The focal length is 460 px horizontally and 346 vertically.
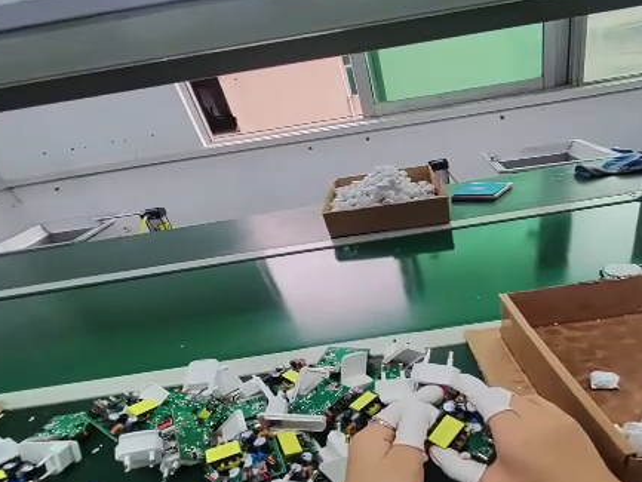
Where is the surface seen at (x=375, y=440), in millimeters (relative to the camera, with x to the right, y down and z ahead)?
(32, 158, 256)

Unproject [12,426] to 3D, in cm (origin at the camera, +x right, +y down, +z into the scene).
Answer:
(-36.1, 28.9, 54.3)

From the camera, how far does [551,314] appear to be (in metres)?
0.473

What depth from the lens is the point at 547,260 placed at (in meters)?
2.912

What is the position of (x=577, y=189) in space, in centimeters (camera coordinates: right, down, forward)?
(57.2, -15.0, 102.3)

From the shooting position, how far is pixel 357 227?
96.2 centimetres

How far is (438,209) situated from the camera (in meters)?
0.930

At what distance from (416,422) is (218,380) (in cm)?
25.3

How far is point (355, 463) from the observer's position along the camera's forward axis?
0.813 ft

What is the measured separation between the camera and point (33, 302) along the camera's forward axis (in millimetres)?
2373

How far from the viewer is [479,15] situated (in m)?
0.612

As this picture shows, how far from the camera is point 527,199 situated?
39.91 inches

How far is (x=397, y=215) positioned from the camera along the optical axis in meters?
0.927
